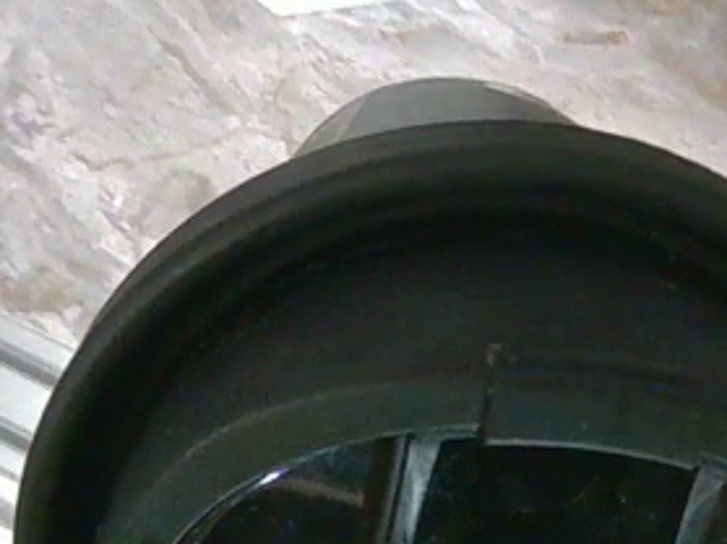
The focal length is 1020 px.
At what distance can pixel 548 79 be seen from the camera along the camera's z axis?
0.390m

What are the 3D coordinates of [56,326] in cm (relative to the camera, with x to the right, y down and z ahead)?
(-12.8, 2.3, 44.6)

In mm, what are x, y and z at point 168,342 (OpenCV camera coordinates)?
(-17, 6, 91)

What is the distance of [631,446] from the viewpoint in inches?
2.85

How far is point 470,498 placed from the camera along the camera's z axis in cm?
8.0

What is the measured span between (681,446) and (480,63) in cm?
34.0

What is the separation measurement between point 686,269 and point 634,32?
0.316 m

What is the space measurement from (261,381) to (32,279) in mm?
395

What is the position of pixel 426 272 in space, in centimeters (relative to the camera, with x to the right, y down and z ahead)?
(0.5, 0.0, 8.3)

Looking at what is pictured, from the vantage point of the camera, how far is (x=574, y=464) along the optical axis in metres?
0.078

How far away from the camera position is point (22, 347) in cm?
45.1

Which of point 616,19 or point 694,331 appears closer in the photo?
point 694,331

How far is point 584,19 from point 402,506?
0.339m

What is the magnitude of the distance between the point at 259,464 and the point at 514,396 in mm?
19

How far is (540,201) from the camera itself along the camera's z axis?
0.086m

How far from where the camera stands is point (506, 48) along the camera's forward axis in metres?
0.395

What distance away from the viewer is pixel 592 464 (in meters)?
0.078

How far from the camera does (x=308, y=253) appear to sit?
88 millimetres

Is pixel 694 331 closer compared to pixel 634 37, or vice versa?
pixel 694 331
